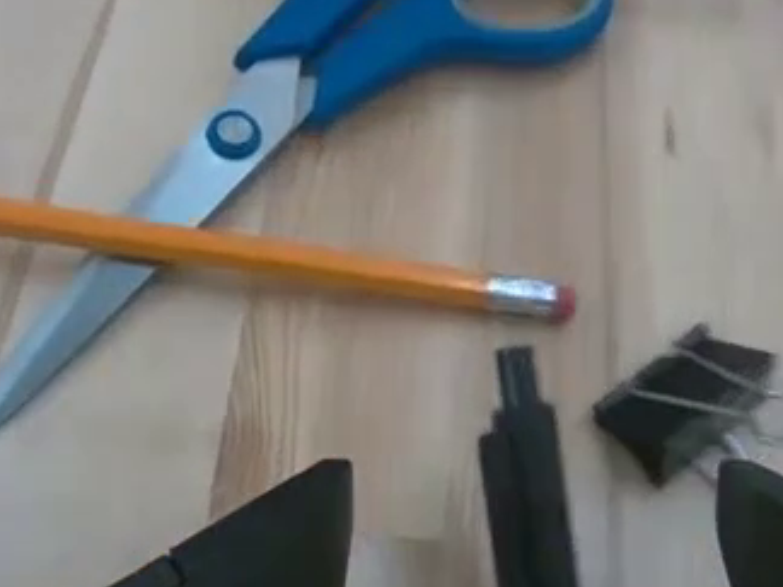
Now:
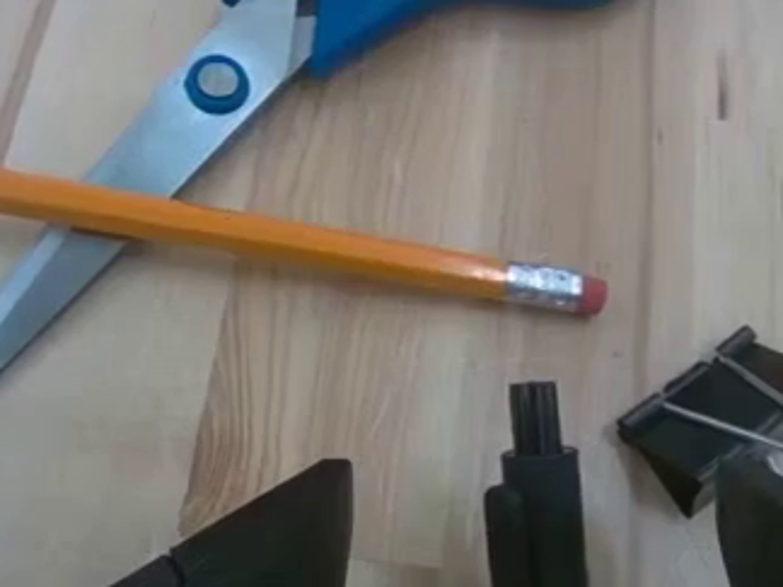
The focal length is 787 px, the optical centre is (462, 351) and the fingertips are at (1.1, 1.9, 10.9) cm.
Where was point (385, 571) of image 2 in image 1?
[389, 546]
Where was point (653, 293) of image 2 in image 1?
[618, 300]
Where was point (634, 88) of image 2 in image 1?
[592, 131]
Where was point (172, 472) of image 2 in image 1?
[201, 464]
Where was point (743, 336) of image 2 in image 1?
[698, 331]
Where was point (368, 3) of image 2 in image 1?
[361, 66]
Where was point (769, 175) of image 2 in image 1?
[714, 199]
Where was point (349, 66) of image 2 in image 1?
[345, 118]
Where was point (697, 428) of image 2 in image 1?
[662, 407]
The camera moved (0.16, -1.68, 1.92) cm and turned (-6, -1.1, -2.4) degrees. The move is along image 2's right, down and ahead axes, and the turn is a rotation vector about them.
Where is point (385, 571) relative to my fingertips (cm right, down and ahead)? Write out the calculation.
Match in image 1: (389, 546)
Lens distortion: small
With the camera's turn undone = (389, 546) rotated by (6, 1.1, 2.4) degrees = (399, 457)
Disparity in y = 457 - 571 = -114 px
Pixels from centre = 457 - 351 = 106 px
Depth = (focal length * move down - pixels from centre * move ahead) / disparity = (787 * (-1.68) - 106 * 1.92) / (-114) = (-1322.16 - 203.52) / (-114) = -1525.68 / (-114) = 13.4 cm
Right of the camera = (x - centre x) * depth / focal length = (385 - 462) * 13.4 / 787 = -1.3 cm
Down from the camera = (y - centre y) * depth / focal length = (571 - 351) * 13.4 / 787 = 3.7 cm
Offset = (right, down, depth) - fingertips = (-1.3, 3.7, 13.4) - (1.1, 1.9, 10.9) = (-2.4, 1.8, 2.5) cm
Would closing now pinch that exact spot? no
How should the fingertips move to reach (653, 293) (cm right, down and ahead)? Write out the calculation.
Match in image 1: (618, 300)
Lens distortion: small
With the camera's turn undone = (618, 300) rotated by (6, 1.1, 2.4) degrees = (640, 223)
Disparity in y = 223 - 293 = -70 px
Pixels from centre = 223 - 351 = -128 px
Depth = (focal length * move down - pixels from centre * move ahead) / disparity = (787 * (-1.68) - (-128) * 1.92) / (-70) = (-1322.16 - (-245.76)) / (-70) = -1076.4 / (-70) = 15.4 cm
Right of the camera = (x - centre x) * depth / focal length = (653 - 462) * 15.4 / 787 = 3.7 cm
Down from the camera = (y - centre y) * depth / focal length = (293 - 351) * 15.4 / 787 = -1.1 cm
Offset = (right, down, depth) - fingertips = (3.7, -1.1, 15.4) - (1.1, 1.9, 10.9) = (2.6, -3.0, 4.5) cm
Would closing now pinch that exact spot? no
